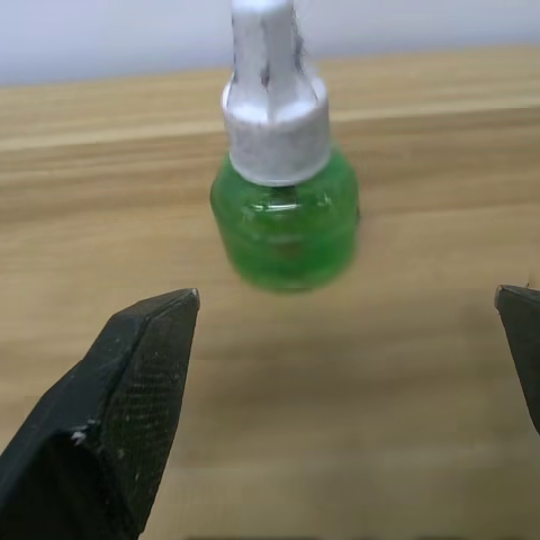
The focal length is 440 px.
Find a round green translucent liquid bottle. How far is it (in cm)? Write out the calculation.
Pixel: (288, 236)
Edge pixels: (220, 228), (358, 215)
Size in pixels = √((358 − 220)² + (228 − 215)²) = 139 px
Actual size ≈ 4.0 cm
Depth = focal length × actual size ÷ size in pixels = 440 × 4.0 ÷ 139 = 12.7 cm
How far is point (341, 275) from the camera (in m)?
0.138
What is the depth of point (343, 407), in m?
0.105
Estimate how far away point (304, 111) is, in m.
0.100
